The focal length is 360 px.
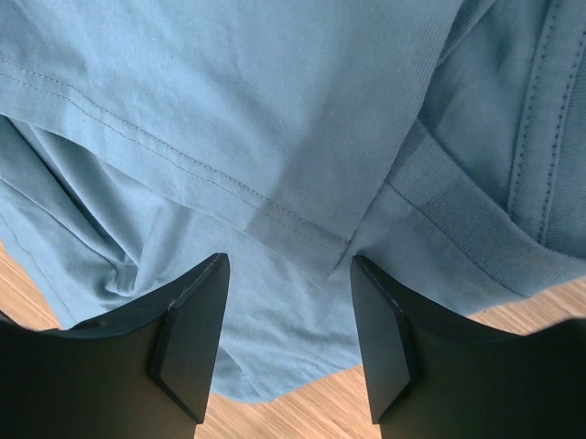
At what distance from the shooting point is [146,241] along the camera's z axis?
0.195m

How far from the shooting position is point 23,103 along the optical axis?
0.545 ft

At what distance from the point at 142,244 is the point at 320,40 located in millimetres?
150

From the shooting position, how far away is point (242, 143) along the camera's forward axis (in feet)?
0.486

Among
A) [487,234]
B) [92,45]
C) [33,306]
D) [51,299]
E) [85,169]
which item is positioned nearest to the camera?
[487,234]

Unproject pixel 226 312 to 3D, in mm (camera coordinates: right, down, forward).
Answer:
(-39, 53, 205)

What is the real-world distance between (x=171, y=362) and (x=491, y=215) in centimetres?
10.3

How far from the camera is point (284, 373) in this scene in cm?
20.9

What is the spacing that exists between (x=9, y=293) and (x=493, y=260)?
15.75 inches

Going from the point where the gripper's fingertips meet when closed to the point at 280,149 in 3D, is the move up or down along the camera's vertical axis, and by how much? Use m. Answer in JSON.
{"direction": "up", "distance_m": 0.045}

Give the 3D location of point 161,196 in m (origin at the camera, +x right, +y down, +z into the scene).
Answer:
(-0.066, -0.011, 0.177)

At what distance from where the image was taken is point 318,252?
0.518 ft

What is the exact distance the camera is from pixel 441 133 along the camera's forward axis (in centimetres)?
11.5

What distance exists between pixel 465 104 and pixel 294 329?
0.133 m

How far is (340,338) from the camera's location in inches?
6.96

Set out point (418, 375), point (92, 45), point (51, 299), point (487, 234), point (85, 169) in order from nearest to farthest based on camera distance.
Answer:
point (418, 375)
point (487, 234)
point (92, 45)
point (85, 169)
point (51, 299)

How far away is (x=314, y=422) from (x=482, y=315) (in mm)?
135

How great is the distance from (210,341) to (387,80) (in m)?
0.103

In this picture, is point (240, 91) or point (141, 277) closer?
point (240, 91)

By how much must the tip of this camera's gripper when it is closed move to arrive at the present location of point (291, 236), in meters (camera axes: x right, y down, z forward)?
(0.002, -0.010, 0.010)

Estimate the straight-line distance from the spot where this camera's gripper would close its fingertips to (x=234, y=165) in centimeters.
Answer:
4.7

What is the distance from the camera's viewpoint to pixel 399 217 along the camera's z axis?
13.4 centimetres

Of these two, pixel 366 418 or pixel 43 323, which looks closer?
pixel 366 418

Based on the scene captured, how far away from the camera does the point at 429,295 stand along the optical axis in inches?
5.68

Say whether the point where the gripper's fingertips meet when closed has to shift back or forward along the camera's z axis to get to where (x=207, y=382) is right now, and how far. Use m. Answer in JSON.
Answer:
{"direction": "back", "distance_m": 0.033}

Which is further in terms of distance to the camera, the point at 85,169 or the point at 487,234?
the point at 85,169

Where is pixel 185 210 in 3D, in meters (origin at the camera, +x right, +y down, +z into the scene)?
(-0.055, -0.004, 0.181)
